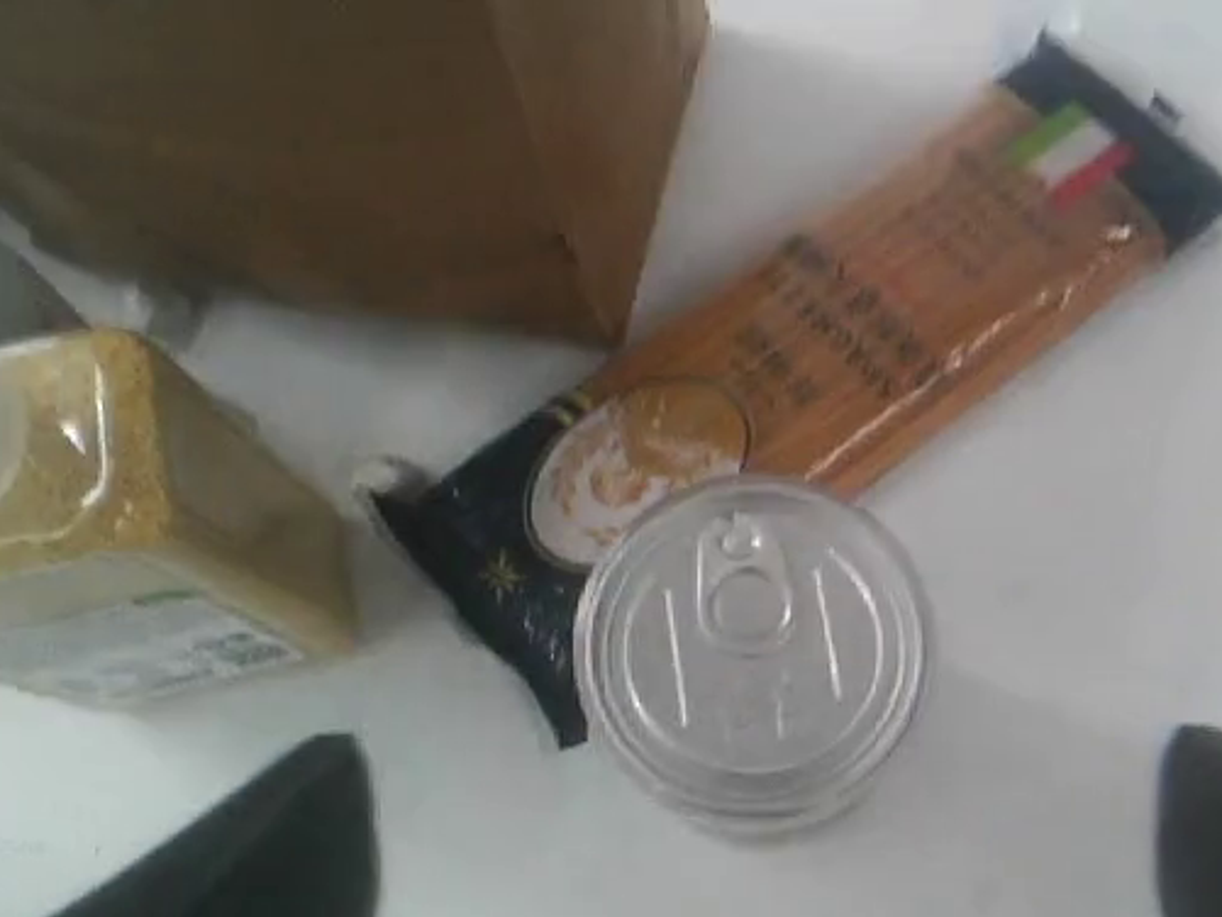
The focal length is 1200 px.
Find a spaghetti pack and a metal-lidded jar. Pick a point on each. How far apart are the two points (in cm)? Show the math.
Spaghetti pack: pixel (879, 318), depth ≈ 39.6 cm
Metal-lidded jar: pixel (750, 640), depth ≈ 25.5 cm
Offset across the image ≈ 10.3 cm
Depth offset = 39.6 − 25.5 = 14.1 cm
Total distance = √(offset across the image² + depth offset²) = √(10.3² + 14.1²) = 17.5 cm
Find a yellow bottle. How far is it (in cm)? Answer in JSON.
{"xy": [123, 525], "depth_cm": 25.0}
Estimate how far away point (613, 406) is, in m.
0.391
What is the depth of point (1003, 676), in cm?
37.0
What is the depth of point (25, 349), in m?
0.259
